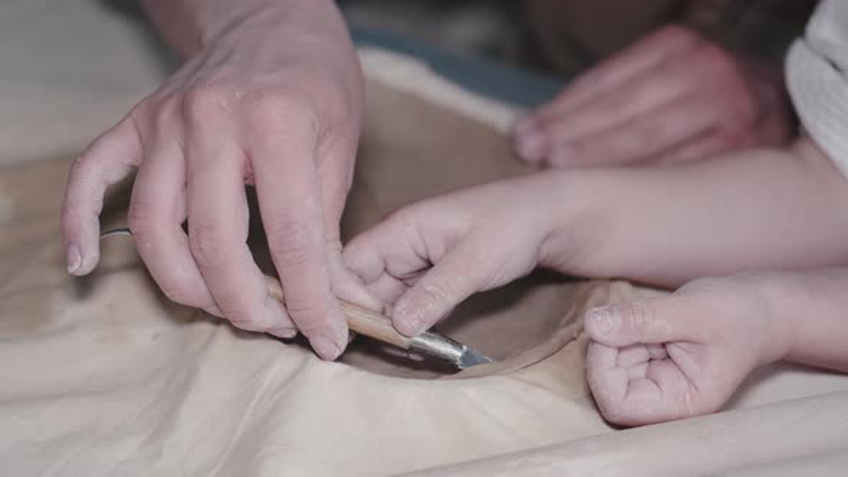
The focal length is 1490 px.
Seen from the camera, the clay carving tool @ column 383, row 326 lies at a depth of 60.1 cm.
In reality, the clay carving tool @ column 383, row 326 is 1.0 cm wide.
